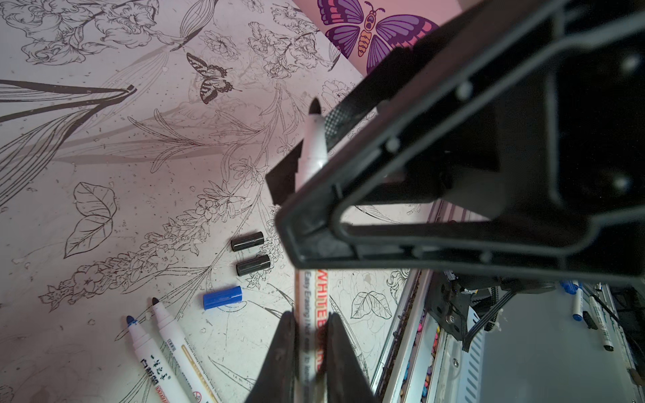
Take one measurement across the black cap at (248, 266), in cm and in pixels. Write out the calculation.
True size ≈ 3.5 cm
Endpoints: (236, 270), (269, 260)
Apparent size = √((269 - 236)² + (270 - 260)²) = 34 px
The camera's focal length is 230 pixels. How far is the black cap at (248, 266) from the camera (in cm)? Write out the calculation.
Depth = focal length · true size / apparent size = 230 · 3.5 / 34 = 23.7 cm
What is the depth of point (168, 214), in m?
0.233
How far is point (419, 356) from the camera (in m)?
0.294
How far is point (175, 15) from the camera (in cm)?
35.8
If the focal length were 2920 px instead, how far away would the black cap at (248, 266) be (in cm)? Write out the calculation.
Depth = focal length · true size / apparent size = 2920 · 3.5 / 34 = 300.6 cm
